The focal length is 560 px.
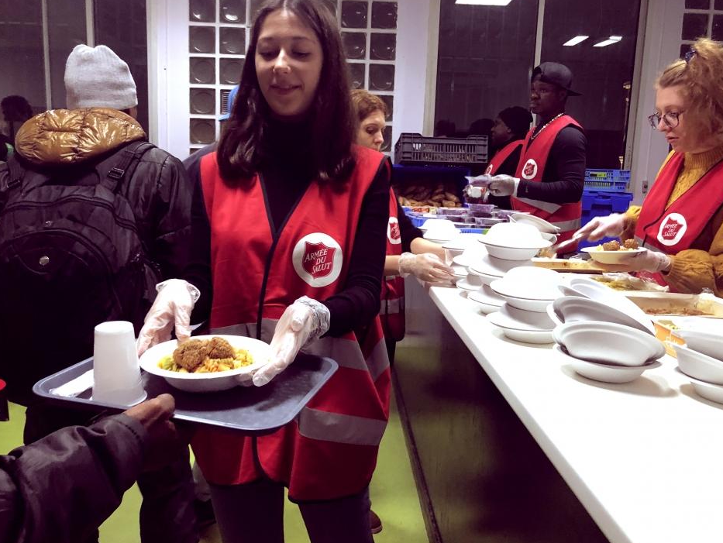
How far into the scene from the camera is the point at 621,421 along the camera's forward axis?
2.83 ft

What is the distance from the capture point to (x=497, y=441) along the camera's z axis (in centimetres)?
132

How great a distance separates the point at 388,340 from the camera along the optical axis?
2.48 meters

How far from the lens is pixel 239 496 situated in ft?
4.02

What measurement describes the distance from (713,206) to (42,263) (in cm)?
199

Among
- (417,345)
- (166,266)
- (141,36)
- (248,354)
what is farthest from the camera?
(141,36)

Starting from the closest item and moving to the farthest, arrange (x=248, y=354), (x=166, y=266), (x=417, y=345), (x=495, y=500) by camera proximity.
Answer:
(x=248, y=354), (x=495, y=500), (x=166, y=266), (x=417, y=345)

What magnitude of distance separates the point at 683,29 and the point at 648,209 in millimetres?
3936

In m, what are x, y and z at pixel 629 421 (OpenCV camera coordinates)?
(0.41, 0.23, 0.86)

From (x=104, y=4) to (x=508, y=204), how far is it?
4004 millimetres

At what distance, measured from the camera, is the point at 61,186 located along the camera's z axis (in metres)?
1.48

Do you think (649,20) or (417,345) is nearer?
(417,345)

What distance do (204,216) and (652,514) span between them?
103cm

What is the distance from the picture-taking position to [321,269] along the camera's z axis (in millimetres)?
1229

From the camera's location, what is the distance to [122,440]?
79cm

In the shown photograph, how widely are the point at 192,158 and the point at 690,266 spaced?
178 centimetres

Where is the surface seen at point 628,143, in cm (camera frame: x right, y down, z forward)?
(255, -122, 536)

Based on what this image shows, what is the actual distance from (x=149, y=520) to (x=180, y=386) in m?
0.93

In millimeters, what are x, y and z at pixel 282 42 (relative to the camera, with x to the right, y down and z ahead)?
(-177, -510, 1246)

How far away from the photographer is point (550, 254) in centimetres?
222

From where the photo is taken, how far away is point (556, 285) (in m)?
1.25

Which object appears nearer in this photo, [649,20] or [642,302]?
[642,302]

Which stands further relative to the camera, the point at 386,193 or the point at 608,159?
the point at 608,159
